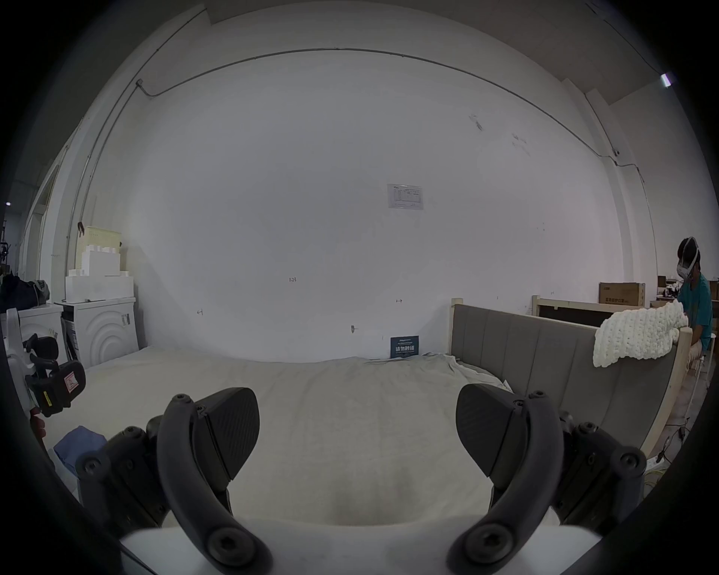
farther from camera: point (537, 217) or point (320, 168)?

point (537, 217)

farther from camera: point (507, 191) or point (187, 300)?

point (507, 191)

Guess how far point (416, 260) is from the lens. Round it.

around 4 ft

